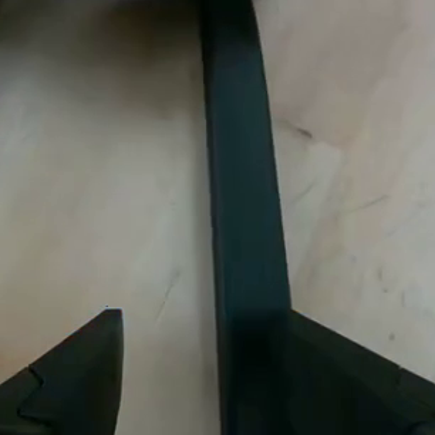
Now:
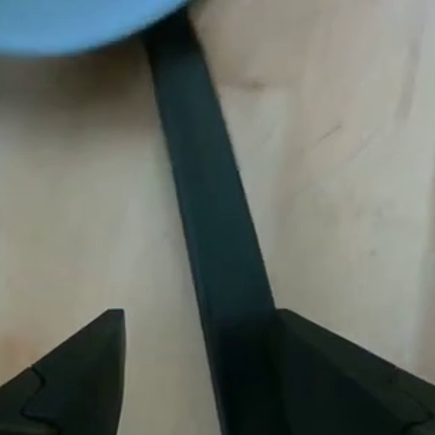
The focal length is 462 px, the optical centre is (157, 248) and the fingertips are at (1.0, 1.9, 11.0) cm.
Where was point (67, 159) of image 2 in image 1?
[97, 142]
